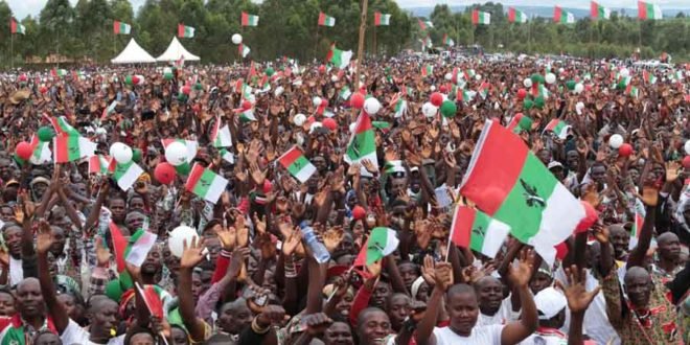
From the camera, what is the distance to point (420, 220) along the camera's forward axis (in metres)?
6.47

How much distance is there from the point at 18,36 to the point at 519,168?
4755 centimetres

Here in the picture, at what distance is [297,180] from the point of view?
940 cm

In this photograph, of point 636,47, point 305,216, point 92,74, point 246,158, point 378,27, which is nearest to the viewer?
point 305,216

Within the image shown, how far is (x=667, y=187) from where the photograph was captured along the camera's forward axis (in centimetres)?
749

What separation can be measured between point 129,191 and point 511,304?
419cm

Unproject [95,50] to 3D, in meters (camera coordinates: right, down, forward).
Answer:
(-12.84, -6.27, 50.41)

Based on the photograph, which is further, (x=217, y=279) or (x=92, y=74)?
(x=92, y=74)

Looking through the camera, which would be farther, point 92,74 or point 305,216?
point 92,74

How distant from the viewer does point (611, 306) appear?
5.09 meters

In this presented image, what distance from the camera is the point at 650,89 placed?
1942cm

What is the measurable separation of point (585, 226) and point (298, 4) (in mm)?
54064

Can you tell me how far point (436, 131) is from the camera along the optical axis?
34.5ft

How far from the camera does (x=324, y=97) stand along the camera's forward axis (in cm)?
1850

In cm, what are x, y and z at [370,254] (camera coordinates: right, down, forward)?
(14, 45, 537)

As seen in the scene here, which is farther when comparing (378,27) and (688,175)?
(378,27)

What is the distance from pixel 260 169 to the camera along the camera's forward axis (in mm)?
8438

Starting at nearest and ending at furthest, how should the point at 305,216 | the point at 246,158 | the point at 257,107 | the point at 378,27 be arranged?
the point at 305,216 → the point at 246,158 → the point at 257,107 → the point at 378,27

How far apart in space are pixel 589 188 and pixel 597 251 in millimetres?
369

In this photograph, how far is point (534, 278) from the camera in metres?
5.64

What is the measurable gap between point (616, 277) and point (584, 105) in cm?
1081

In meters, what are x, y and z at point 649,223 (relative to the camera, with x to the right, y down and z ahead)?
(1.76, 0.29, 5.64)

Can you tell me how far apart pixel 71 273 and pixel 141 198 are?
63.1 inches
